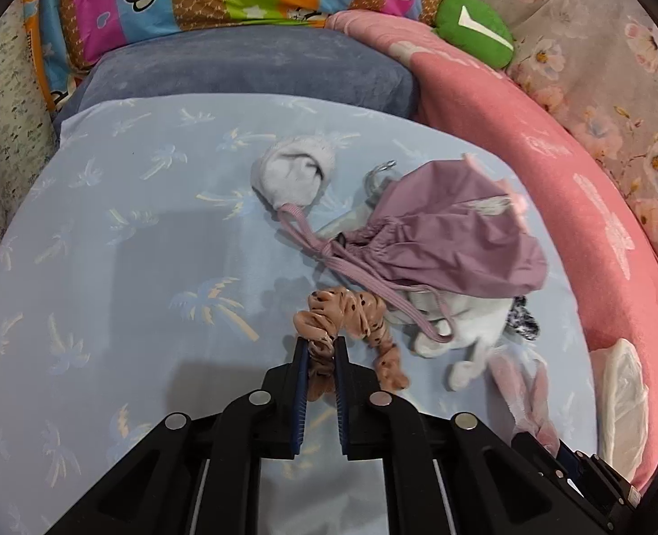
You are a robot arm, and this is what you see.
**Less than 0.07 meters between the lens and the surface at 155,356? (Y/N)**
N

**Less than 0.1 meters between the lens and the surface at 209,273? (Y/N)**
N

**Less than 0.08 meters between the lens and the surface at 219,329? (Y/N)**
N

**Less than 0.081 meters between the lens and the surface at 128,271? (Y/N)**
N

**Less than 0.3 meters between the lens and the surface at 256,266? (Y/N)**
Y

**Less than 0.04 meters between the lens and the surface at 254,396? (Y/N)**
N

